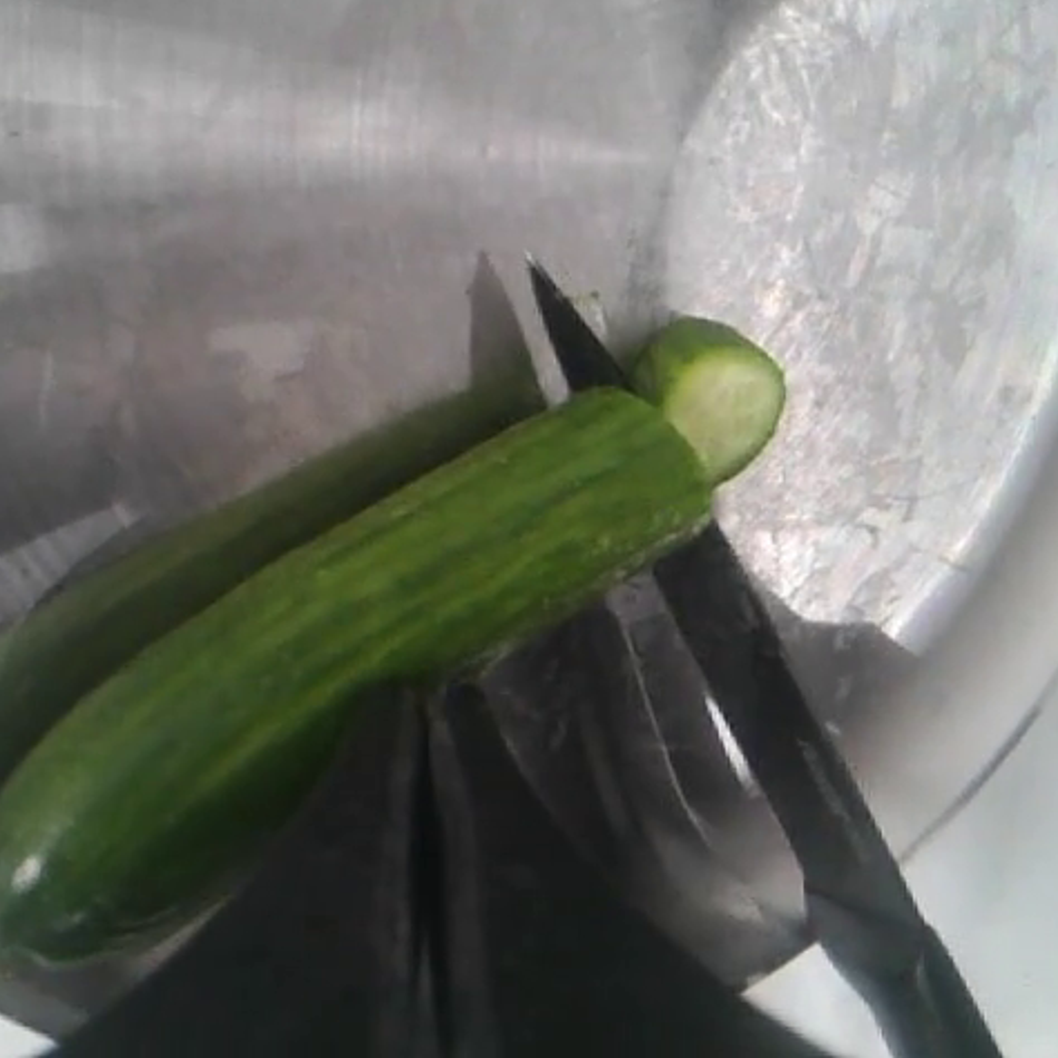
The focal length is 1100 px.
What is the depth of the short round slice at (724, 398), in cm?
15.5
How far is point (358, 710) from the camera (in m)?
0.11
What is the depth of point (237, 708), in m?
0.11
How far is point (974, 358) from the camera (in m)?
0.19
